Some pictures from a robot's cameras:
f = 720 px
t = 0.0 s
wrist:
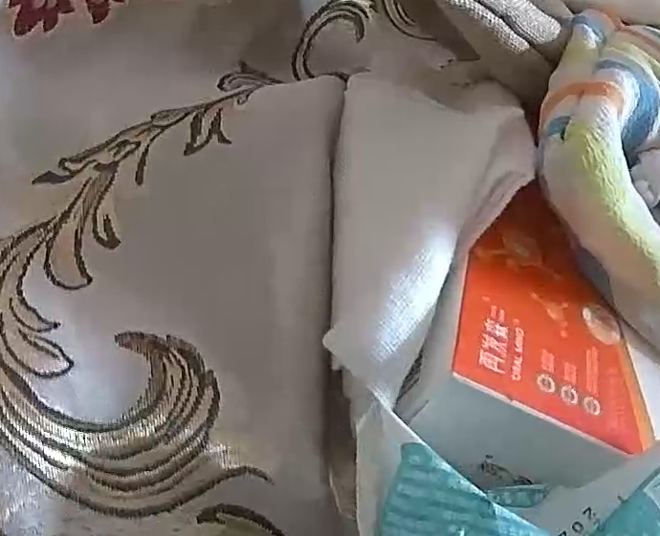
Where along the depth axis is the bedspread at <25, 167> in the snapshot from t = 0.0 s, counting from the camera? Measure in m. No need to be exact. 0.20 m
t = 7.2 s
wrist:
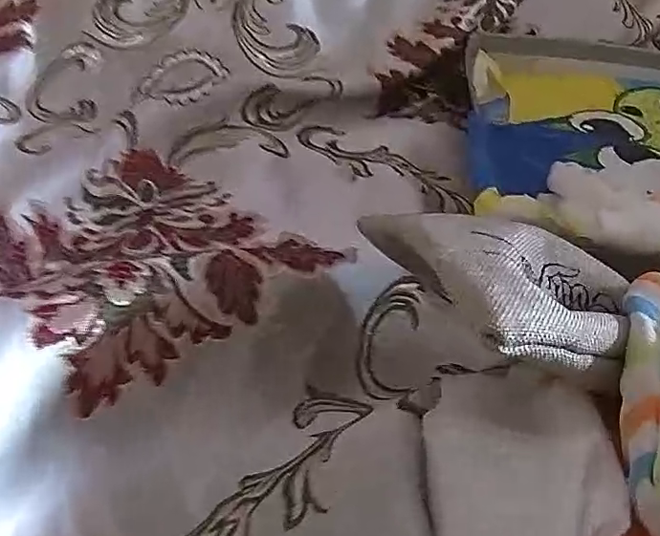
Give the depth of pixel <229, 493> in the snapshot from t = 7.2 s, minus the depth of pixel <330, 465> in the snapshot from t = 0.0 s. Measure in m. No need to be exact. 0.04 m
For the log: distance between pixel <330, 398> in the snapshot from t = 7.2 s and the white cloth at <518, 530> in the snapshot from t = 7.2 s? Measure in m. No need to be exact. 0.11 m
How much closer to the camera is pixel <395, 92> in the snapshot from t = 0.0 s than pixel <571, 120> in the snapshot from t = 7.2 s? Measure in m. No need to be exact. 0.26 m
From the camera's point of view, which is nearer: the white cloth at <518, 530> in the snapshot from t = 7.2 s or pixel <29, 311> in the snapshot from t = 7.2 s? the white cloth at <518, 530> in the snapshot from t = 7.2 s
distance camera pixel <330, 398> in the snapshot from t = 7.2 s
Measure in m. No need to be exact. 0.26 m
